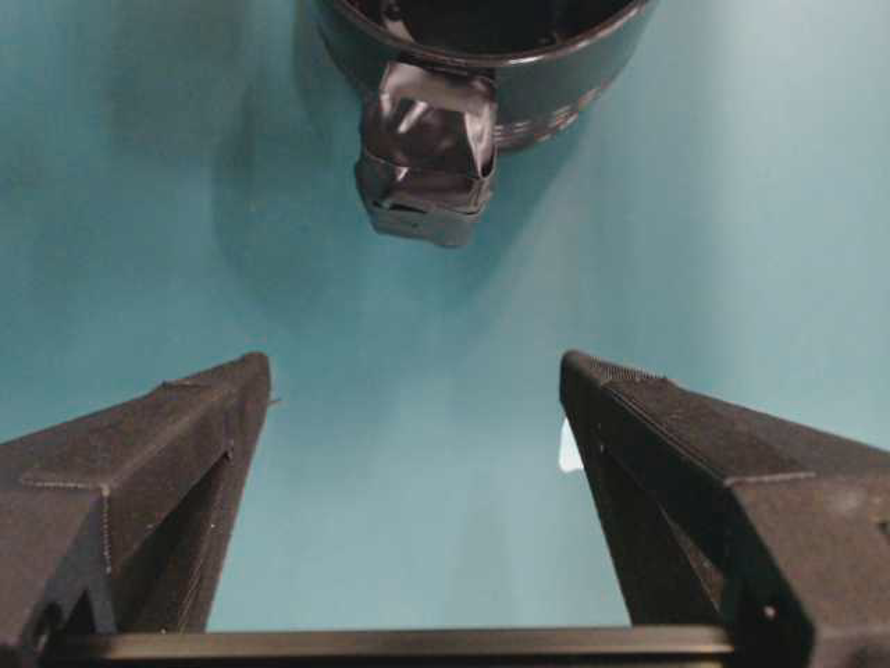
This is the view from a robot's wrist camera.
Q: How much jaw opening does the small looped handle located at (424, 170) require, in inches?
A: 0.8 inches.
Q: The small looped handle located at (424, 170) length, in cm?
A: 3.0 centimeters.
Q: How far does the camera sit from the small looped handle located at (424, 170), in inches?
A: 5.5 inches.
